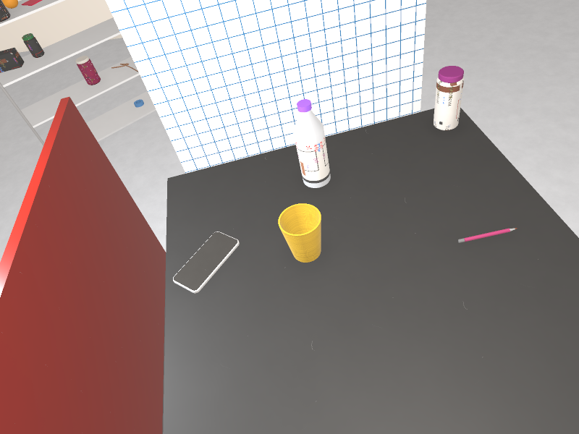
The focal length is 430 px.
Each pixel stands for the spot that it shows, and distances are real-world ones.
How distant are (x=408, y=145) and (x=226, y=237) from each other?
1.653ft

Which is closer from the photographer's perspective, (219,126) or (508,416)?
(508,416)

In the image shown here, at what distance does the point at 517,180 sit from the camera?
0.927m

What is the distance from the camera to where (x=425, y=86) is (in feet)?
7.608

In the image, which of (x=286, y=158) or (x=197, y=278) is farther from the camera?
(x=286, y=158)

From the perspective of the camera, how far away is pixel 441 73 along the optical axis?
0.992 meters

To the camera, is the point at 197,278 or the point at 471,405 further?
the point at 197,278

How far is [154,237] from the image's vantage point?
1291 millimetres

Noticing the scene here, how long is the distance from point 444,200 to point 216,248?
19.85 inches

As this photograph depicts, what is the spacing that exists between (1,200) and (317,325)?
2211mm

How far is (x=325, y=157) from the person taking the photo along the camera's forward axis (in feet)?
3.196

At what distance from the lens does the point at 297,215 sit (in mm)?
867

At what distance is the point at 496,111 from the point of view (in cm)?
206.8

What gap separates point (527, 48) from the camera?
240.0 centimetres

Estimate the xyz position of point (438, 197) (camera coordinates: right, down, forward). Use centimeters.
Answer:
(32.6, -4.3, 93.4)

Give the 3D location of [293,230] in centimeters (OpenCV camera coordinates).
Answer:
(0.8, 2.8, 88.3)

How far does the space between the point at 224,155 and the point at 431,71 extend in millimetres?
1532
